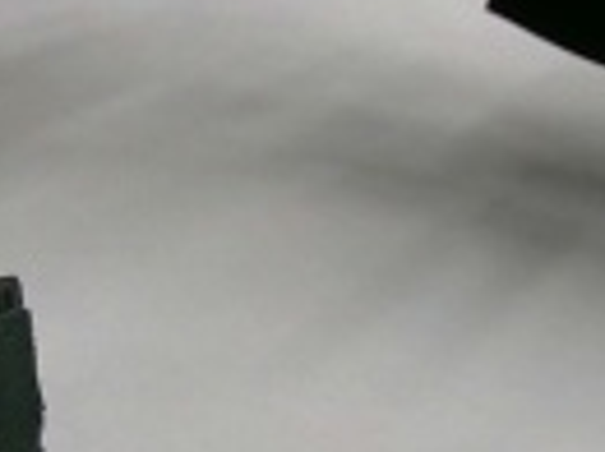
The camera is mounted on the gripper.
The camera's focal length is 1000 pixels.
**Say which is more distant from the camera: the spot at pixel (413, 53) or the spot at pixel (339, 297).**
The spot at pixel (413, 53)

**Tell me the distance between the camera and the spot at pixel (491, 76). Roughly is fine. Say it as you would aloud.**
Thirty-eight centimetres

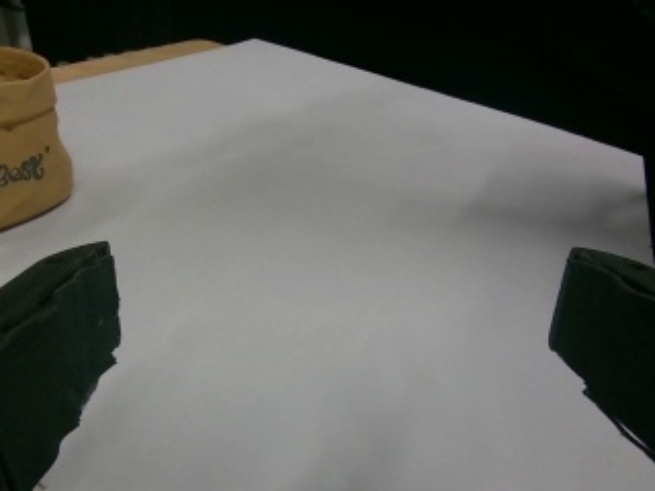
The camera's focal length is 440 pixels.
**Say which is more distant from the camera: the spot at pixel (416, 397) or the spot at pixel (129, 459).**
The spot at pixel (416, 397)

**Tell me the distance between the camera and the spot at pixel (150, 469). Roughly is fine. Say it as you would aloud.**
Fifteen centimetres

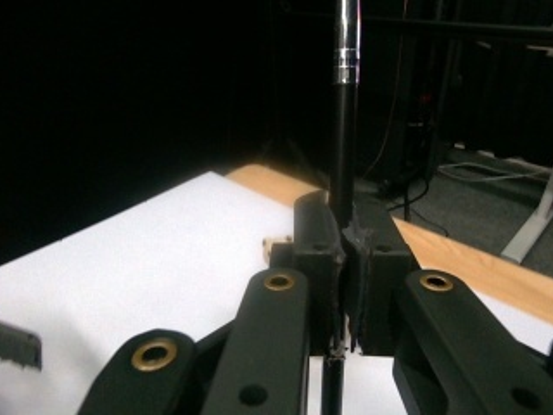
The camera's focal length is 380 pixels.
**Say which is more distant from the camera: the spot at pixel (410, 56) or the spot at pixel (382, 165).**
The spot at pixel (382, 165)

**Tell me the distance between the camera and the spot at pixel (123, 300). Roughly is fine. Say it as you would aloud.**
Forty-one centimetres

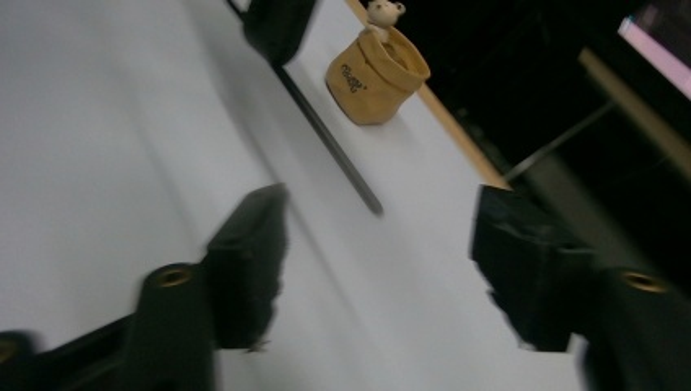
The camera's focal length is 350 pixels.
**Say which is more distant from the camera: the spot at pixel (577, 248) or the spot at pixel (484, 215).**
The spot at pixel (484, 215)

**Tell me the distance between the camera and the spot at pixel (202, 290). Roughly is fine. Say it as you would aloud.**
Six centimetres

